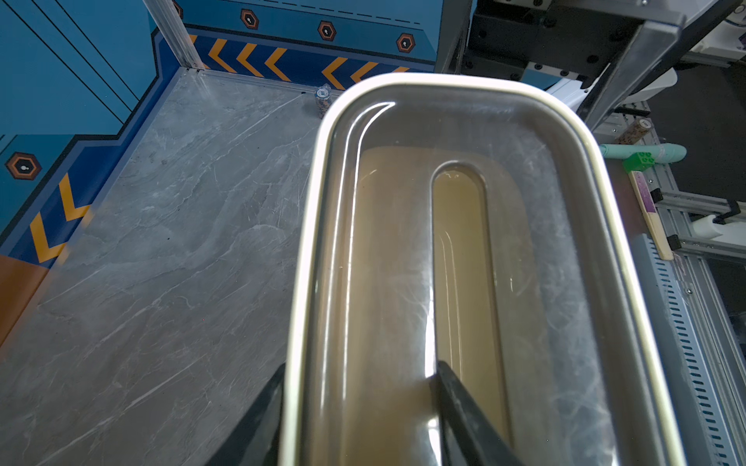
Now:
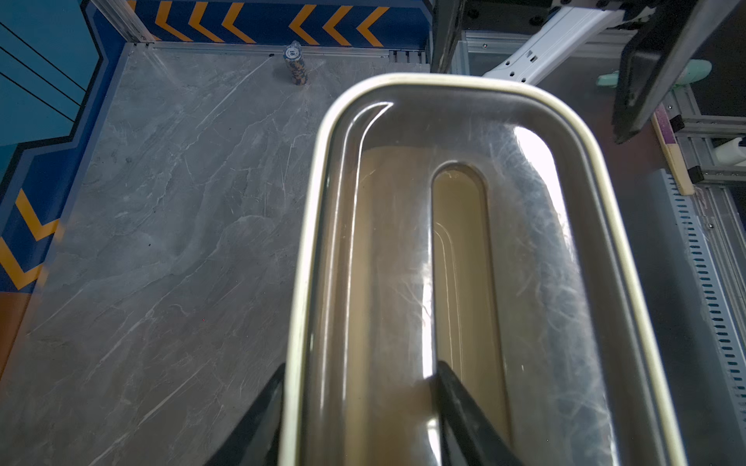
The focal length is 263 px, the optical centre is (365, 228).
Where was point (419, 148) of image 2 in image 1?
moved
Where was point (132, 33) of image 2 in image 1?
[187, 60]
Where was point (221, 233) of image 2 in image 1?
[235, 237]
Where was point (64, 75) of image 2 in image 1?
[125, 85]
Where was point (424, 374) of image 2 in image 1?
moved
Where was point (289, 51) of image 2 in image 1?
[320, 91]
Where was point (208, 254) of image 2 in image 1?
[220, 254]
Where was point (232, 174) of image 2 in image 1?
[254, 186]
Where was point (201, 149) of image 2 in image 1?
[230, 161]
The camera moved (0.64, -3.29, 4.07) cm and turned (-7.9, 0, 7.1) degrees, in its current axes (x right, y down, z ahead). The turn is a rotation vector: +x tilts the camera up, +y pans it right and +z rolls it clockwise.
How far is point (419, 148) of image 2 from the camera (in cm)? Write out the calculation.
Same point in image 1: it moved, so can't triangulate
Depth by eye ≈ 11.0 cm
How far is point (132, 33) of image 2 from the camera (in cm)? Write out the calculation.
Same point in image 1: (187, 60)
Lens distortion: small, but non-square pixels can throw off triangulation
Depth by eye ≈ 64.7 cm
